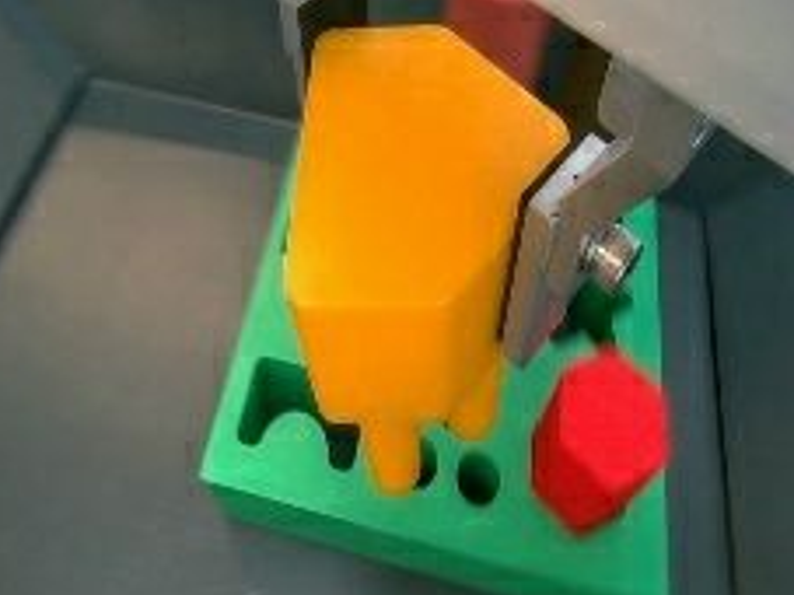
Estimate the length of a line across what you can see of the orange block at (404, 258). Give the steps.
Physical size ≈ 4.4 cm
Opposite edges: (292, 238), (502, 276)
Size in pixels = √((502 - 292)² + (276 - 238)²) = 213 px
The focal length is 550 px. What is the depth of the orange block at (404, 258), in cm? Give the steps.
Distance = focal length · physical size / size in pixels = 550 · 4.4 / 213 = 11.4 cm
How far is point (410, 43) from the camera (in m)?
0.132
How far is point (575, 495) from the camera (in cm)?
24.4
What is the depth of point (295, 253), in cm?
10.8
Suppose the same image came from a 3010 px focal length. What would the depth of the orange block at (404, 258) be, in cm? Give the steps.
Distance = focal length · physical size / size in pixels = 3010 · 4.4 / 213 = 62.2 cm
